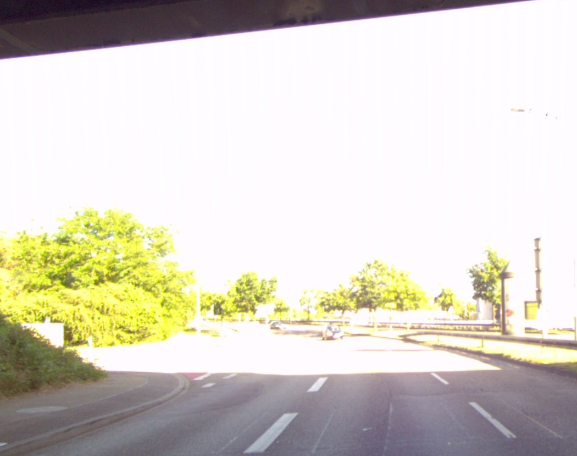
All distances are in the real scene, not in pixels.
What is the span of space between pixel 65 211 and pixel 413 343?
42.5 metres

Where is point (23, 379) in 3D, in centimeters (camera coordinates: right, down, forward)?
(-619, 382, 1383)

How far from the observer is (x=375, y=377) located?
48.9ft

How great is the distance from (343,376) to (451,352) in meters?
10.7

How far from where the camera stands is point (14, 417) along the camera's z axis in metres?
10.4

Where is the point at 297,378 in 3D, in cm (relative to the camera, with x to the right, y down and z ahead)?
(37, 491, 1636)

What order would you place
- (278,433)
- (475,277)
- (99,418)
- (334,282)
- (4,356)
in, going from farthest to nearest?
1. (334,282)
2. (475,277)
3. (4,356)
4. (99,418)
5. (278,433)

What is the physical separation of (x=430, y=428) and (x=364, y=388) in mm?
5433

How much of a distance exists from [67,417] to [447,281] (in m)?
59.4

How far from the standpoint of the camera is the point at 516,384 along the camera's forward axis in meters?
11.2

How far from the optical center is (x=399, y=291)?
49.7 metres

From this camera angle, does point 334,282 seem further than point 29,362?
Yes

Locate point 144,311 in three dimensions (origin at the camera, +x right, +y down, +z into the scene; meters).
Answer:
(-12.29, 7.88, 50.09)

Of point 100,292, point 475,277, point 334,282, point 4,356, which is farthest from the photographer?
point 334,282

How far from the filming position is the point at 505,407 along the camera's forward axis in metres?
8.26

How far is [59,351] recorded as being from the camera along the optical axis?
17.5 meters

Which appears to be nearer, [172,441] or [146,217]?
[172,441]

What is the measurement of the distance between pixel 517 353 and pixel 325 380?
8.63 m

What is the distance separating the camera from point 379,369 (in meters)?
17.7

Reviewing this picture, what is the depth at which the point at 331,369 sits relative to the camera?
1889 centimetres

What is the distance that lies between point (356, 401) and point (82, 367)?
383 inches

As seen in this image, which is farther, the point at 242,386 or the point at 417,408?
the point at 242,386

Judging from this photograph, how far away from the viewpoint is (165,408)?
12.0m
